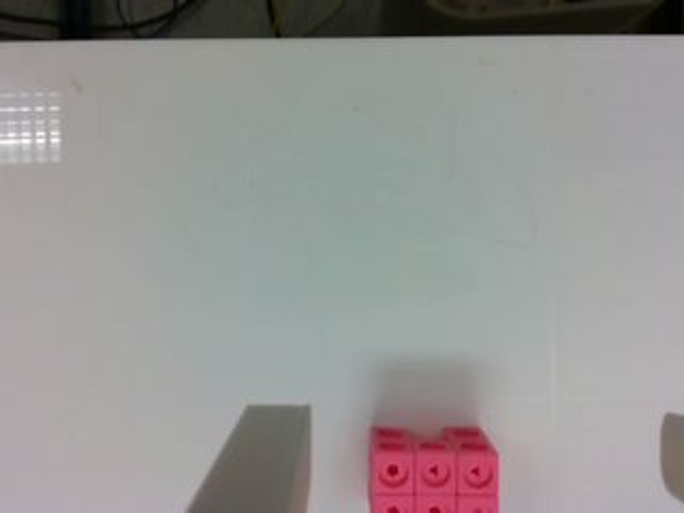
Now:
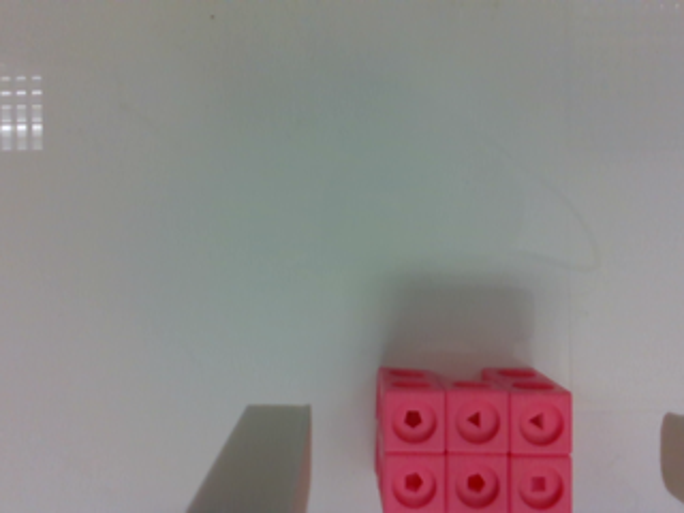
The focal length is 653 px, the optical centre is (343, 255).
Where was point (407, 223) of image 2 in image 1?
[390, 325]
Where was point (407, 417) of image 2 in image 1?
[388, 469]
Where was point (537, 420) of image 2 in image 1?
[476, 470]
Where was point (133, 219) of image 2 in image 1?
[197, 323]
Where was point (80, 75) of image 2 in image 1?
[158, 223]
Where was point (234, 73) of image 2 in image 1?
[267, 221]
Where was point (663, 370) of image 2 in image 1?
[571, 428]
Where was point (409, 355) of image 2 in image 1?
[392, 418]
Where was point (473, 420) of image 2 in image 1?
[433, 470]
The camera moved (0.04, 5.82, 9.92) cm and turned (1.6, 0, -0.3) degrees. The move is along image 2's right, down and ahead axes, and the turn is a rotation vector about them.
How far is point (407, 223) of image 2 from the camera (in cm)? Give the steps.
In image 1: (390, 325)
Lens distortion: small
Corrected for the turn = (390, 325) rotated by (-1.6, 0, 0.3) degrees = (390, 344)
Shift in y = 344 - 223 = 121 px
Pixels from centre = 344 - 255 = 89 px
Depth = (focal length * move down - pixels from centre * move ahead) / shift = (653 * 5.82 - 89 * 9.92) / 121 = (3800.46 - 882.88) / 121 = 2917.58 / 121 = 24.1 cm
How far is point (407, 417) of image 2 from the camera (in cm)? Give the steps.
In image 1: (388, 469)
Lens distortion: small
Corrected for the turn = (388, 469) rotated by (-1.6, 0, 0.3) degrees = (387, 490)
Shift in y = 490 - 417 = 73 px
Pixels from centre = 490 - 255 = 235 px
Depth = (focal length * move down - pixels from centre * move ahead) / shift = (653 * 5.82 - 235 * 9.92) / 73 = (3800.46 - 2331.2) / 73 = 1469.26 / 73 = 20.1 cm
